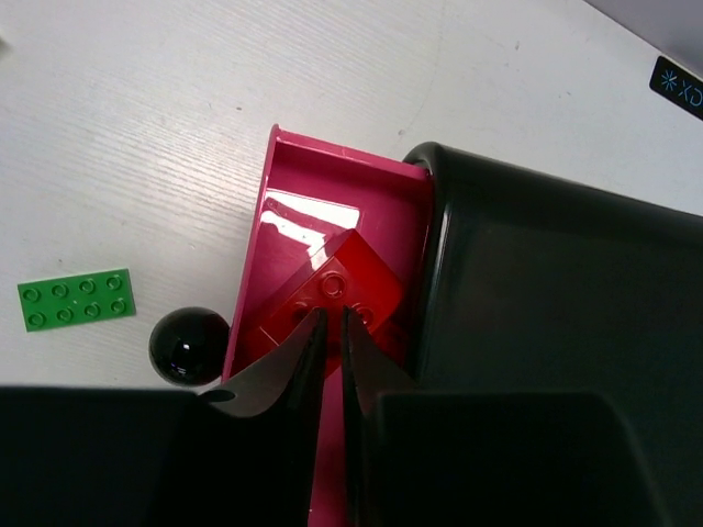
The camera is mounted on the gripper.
Does the gap between the lens and the point at (x=661, y=394) exceed 4 inches?
A) Yes B) No
A
Between the point at (x=599, y=387) and the point at (x=606, y=116), which is further from where the shot was taken?
A) the point at (x=599, y=387) B) the point at (x=606, y=116)
B
i need the depth for the point at (x=655, y=277)
A) 11.8 inches B) 7.0 inches C) 4.2 inches
B
